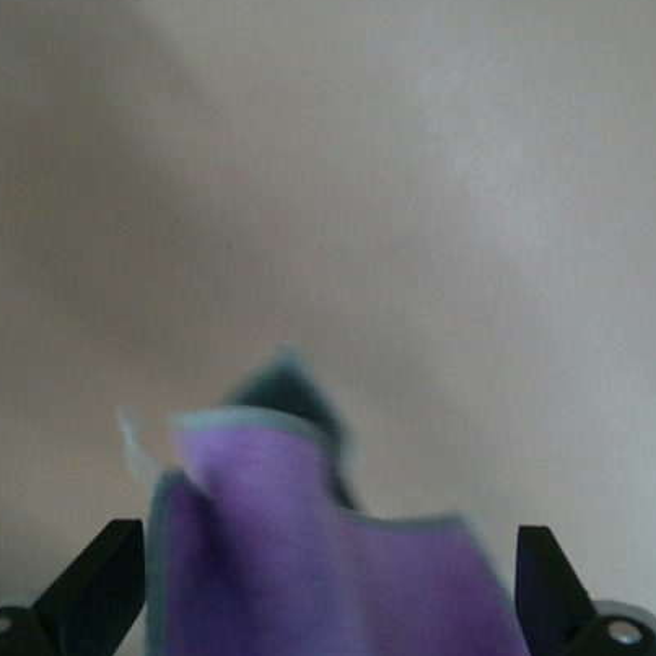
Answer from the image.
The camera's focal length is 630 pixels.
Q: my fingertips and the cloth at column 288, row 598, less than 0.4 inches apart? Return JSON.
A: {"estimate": false}
